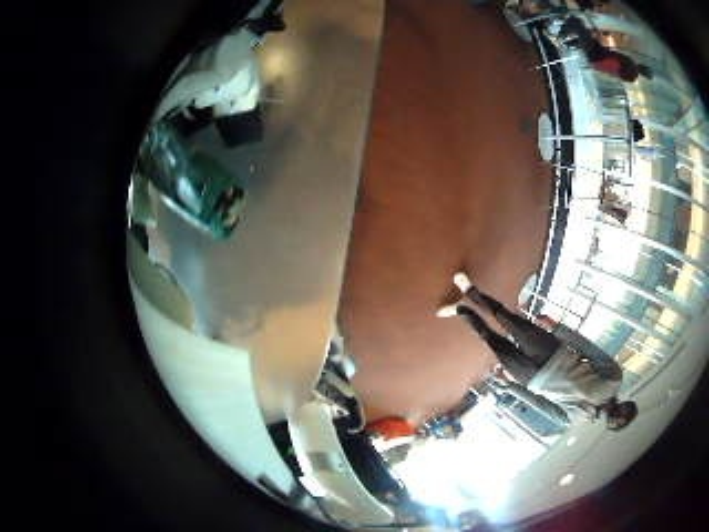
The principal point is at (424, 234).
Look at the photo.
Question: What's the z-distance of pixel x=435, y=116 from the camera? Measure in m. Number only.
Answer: 0.912

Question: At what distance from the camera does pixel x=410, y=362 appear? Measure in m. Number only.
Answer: 1.423

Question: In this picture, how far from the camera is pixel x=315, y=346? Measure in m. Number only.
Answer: 0.092

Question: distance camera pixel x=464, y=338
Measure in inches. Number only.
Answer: 71.1

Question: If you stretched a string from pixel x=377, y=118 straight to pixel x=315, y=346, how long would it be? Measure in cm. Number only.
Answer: 97.5

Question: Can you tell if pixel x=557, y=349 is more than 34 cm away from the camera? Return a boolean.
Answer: true

